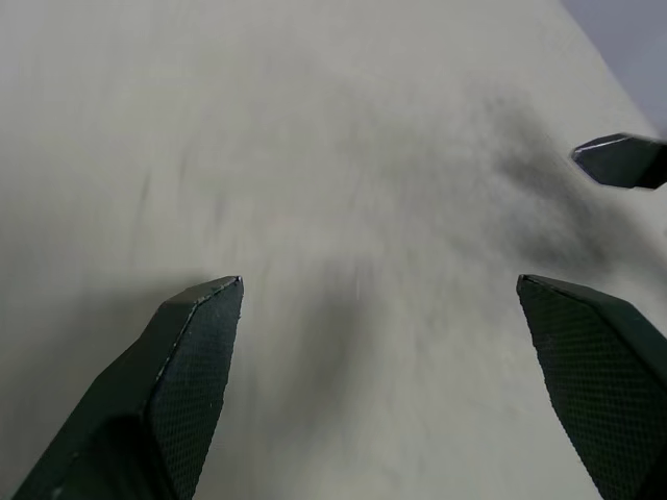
camera range to the surface at (485, 80)	11.1 inches.
the surface at (114, 216)–the surface at (485, 80) distance	10.4 inches.
real distance the surface at (381, 269) to the surface at (416, 348)	1.2 inches.
range to the surface at (114, 216)	4.2 inches.
the surface at (416, 348) vs the surface at (462, 91) nearer camera	The surface at (416, 348).
